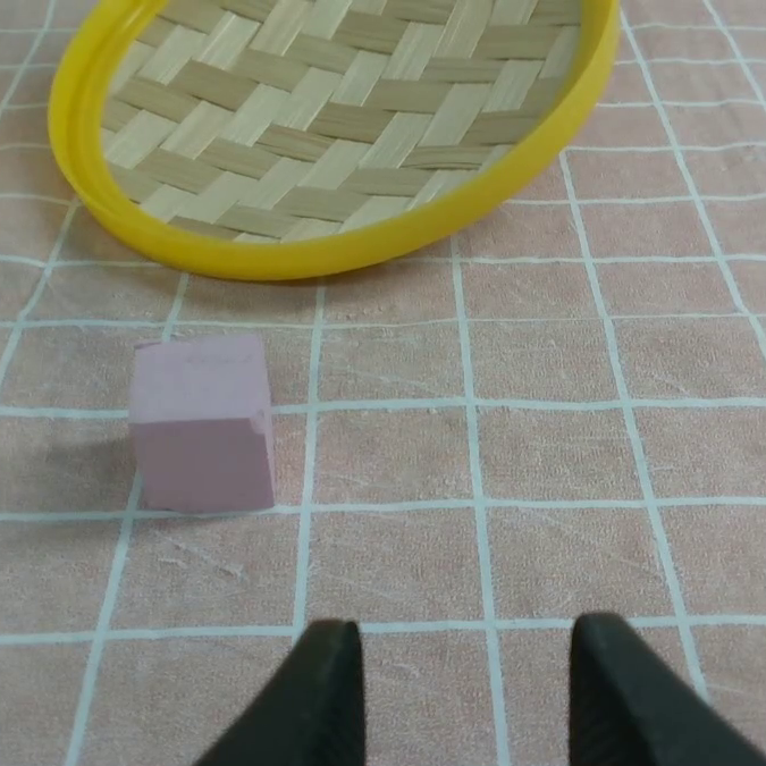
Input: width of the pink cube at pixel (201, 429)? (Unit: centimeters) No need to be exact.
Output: I'd estimate 3 cm.
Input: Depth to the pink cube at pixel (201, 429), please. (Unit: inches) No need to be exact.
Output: That's 10 in.
